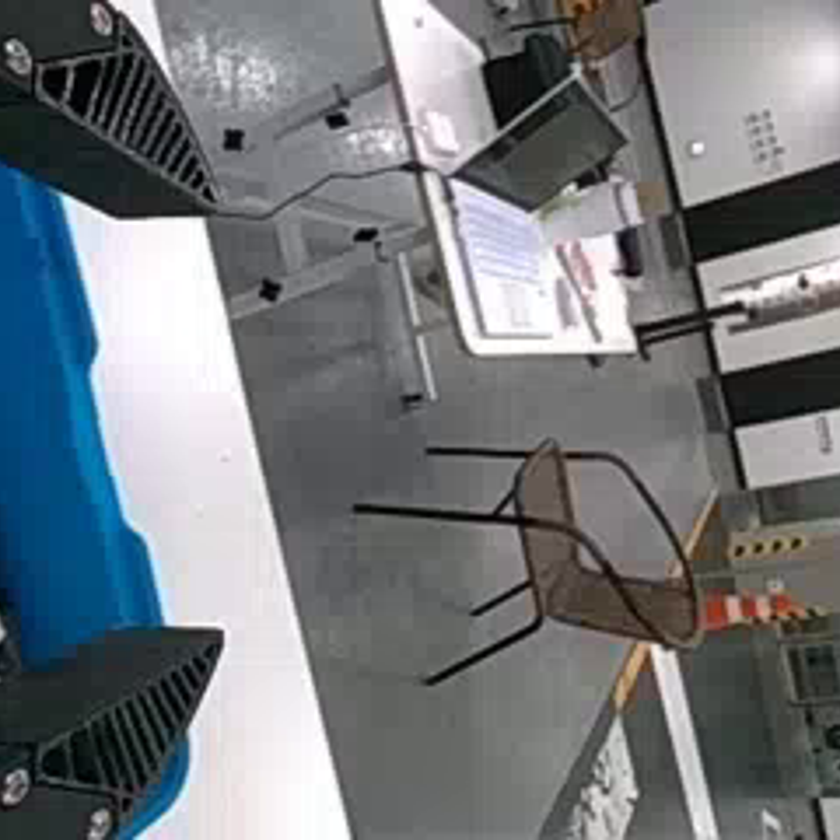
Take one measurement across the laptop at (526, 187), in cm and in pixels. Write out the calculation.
Physical span ≈ 35.4 cm
Edges: (479, 316), (567, 79)
Span in pixels = sqrt((567 - 479)^2 + (316 - 79)^2) = 253 px
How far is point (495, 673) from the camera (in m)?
2.509
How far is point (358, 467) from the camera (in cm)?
203.1
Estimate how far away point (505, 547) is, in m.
2.796
